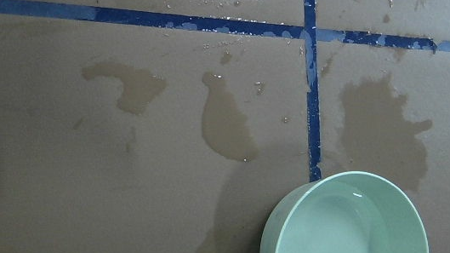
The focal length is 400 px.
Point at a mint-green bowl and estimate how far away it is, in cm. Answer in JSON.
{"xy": [344, 246], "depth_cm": 29.0}
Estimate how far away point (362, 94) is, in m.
0.32
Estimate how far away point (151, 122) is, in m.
0.26
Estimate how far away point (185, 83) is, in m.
0.27
